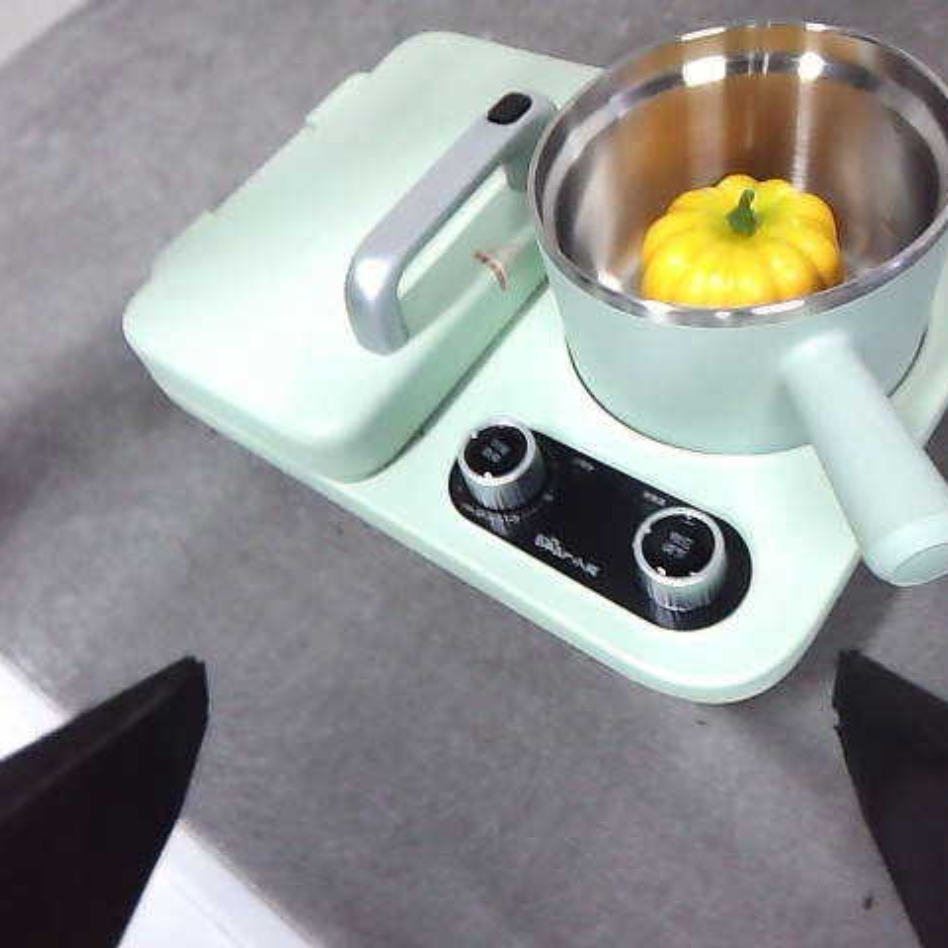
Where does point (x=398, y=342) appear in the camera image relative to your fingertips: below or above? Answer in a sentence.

In the camera image, point (x=398, y=342) is above the fingertips.

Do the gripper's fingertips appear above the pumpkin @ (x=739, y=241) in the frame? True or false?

False.

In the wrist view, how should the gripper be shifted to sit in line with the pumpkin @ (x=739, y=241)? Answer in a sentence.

Shift it 87 mm to the right and 29 mm up.

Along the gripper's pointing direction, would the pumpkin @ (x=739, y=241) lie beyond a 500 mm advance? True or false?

false

